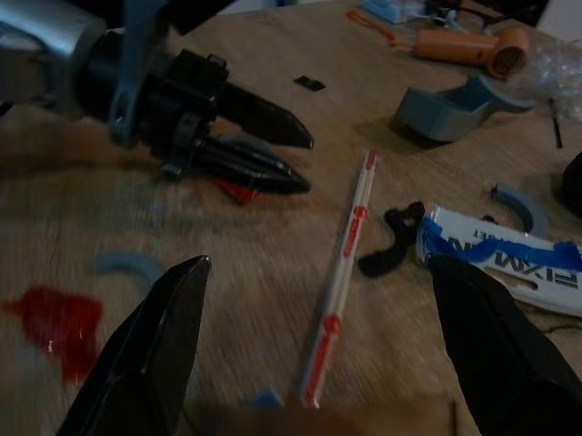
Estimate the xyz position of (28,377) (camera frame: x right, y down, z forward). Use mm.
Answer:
(-118, 74, 166)

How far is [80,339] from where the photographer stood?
0.178 m

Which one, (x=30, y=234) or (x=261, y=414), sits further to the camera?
(x=30, y=234)

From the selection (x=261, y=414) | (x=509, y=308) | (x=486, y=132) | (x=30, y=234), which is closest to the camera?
(x=509, y=308)

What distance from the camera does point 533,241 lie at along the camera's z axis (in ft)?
0.744

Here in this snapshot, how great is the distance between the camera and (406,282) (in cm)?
22.0

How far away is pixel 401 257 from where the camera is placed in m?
0.228

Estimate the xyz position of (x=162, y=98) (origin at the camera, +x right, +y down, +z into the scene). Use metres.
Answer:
(-0.069, -0.062, 0.198)

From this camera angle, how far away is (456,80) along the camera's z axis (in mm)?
401

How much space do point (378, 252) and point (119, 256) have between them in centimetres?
15.4

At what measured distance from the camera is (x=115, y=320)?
0.188 meters

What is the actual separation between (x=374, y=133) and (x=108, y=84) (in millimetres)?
212

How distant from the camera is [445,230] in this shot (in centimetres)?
23.3

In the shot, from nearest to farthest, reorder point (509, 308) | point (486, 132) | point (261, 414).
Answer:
point (509, 308) → point (261, 414) → point (486, 132)

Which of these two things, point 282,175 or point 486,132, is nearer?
point 282,175

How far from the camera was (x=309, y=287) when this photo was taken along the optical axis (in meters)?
0.211

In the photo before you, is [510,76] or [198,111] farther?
[510,76]

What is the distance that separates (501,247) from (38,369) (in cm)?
25.5

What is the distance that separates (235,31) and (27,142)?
28.8 centimetres

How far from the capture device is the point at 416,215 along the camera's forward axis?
25.0 centimetres

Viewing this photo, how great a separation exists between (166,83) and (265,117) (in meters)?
0.074

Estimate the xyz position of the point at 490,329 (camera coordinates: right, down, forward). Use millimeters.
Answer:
(41, 24, 76)

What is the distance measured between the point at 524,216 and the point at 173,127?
241mm
